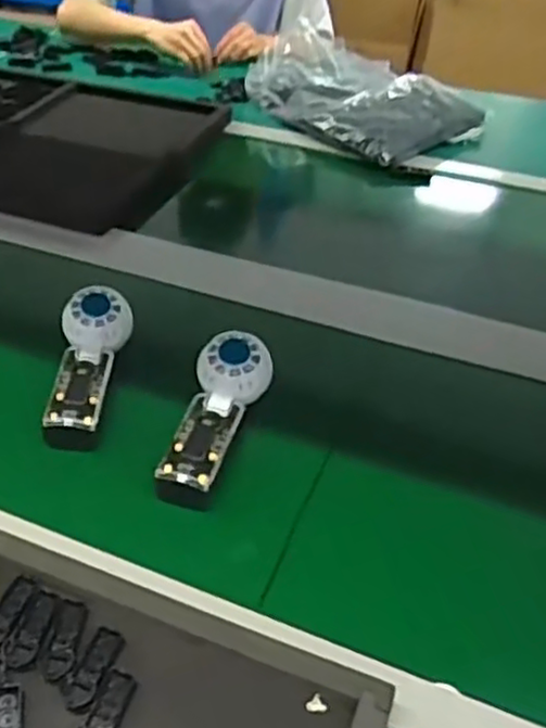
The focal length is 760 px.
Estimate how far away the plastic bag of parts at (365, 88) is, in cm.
118.0
